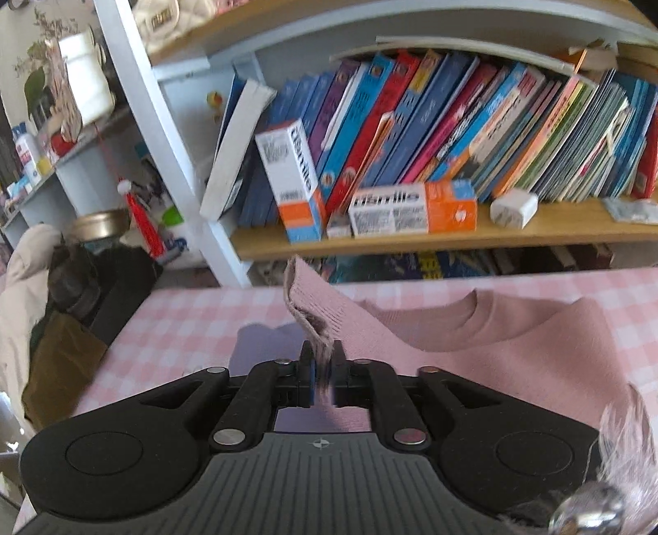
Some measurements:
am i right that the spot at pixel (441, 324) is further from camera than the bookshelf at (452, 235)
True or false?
False

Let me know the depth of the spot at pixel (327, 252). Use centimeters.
Approximately 37.1 centimeters

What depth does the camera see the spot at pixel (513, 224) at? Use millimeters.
Approximately 289 millimeters

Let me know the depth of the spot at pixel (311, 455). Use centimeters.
Approximately 5.1 centimeters

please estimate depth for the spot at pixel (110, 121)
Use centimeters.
Approximately 35.4 centimeters

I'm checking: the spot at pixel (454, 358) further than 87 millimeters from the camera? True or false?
True

